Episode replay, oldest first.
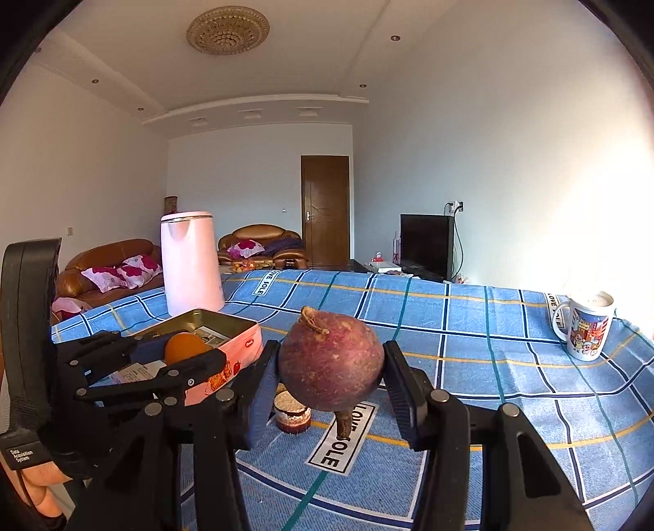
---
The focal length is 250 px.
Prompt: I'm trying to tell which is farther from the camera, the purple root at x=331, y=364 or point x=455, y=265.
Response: point x=455, y=265

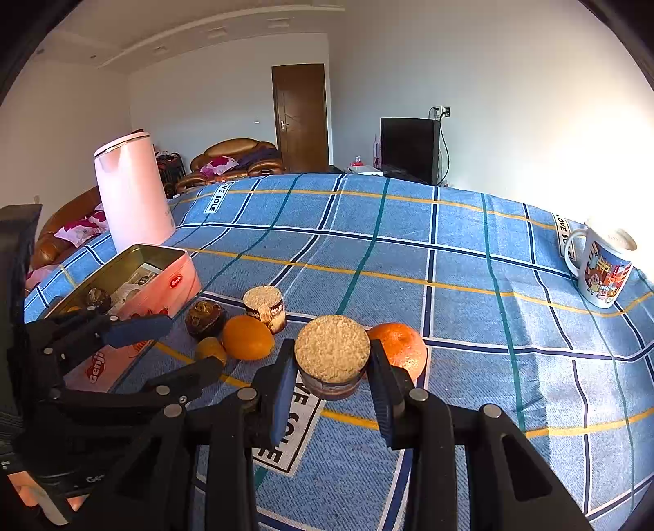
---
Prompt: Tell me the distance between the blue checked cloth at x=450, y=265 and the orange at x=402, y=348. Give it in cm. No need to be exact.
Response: 17

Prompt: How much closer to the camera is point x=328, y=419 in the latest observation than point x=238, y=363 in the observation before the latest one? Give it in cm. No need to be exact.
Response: 15

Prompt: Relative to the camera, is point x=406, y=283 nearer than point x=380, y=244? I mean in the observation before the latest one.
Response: yep

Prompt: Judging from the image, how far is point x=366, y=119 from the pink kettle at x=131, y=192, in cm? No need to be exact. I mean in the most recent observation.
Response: 284

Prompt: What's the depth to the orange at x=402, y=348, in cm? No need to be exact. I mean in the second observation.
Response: 15

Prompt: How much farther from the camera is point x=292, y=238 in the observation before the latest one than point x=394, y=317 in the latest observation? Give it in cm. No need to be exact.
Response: 360

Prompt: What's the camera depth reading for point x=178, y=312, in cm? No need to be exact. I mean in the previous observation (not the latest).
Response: 46

